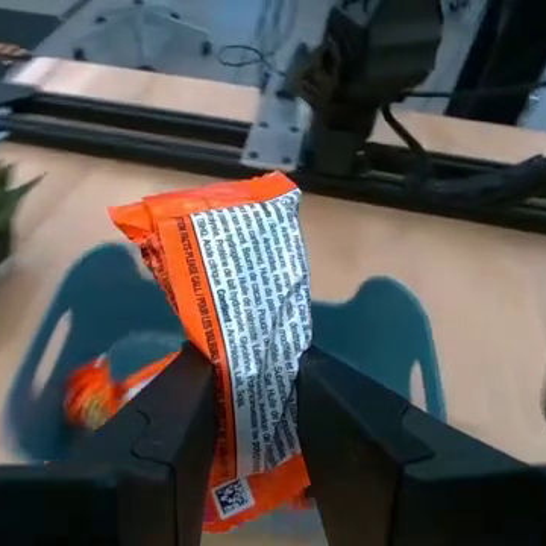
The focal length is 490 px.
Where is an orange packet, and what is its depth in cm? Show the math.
Location: (216, 234)
Endpoints: (200, 189), (294, 501)
Size in pixels = sqrt((294 - 200)**2 + (501 - 189)**2) = 326 px
Real size ~ 6.9 cm
Depth = focal length * real size / size in pixels = 490 * 6.9 / 326 = 10.4 cm
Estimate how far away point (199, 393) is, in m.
0.077
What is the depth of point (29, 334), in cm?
34.7
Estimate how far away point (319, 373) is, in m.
0.087
